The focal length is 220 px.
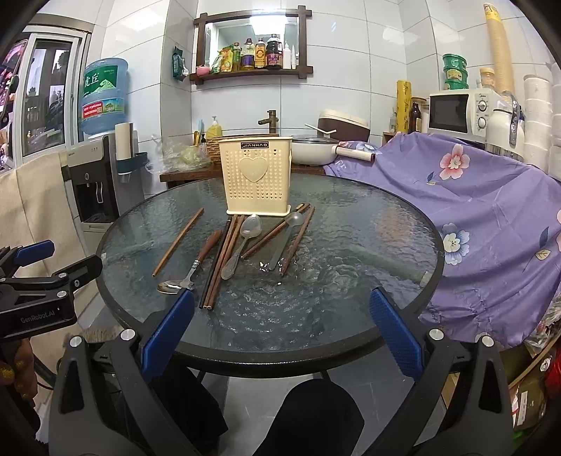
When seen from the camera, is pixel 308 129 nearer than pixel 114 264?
No

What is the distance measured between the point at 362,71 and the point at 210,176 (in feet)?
3.864

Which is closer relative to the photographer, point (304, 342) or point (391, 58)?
point (304, 342)

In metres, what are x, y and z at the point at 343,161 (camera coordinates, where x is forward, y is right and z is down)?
(0.921, 0.287, -0.291)

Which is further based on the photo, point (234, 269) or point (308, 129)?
point (308, 129)

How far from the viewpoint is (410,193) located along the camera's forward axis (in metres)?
0.701

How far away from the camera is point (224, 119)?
124.3 centimetres

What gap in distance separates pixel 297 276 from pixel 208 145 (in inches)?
36.26

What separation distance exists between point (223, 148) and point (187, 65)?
1163 mm

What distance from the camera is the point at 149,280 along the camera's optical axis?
0.247 meters

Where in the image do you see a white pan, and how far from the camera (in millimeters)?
(315, 150), 902 millimeters

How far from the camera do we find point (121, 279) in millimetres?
244

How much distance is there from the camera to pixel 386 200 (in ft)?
1.783

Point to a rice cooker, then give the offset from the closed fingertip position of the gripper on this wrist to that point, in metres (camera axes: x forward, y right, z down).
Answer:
(345, 124), offset (0.902, 0.347, -0.581)

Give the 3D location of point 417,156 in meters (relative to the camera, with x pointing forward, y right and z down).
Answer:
(0.838, 0.653, -0.331)

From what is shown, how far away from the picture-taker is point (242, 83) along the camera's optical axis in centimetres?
114.1

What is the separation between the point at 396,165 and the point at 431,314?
23.99 inches

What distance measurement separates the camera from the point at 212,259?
300mm

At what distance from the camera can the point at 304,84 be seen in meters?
1.145

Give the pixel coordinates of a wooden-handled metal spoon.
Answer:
(190, 270)

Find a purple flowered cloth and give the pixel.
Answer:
(491,217)

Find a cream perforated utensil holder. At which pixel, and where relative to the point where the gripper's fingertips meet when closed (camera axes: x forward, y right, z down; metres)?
(258,185), offset (0.289, -0.044, -0.116)

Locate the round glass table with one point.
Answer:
(350, 245)
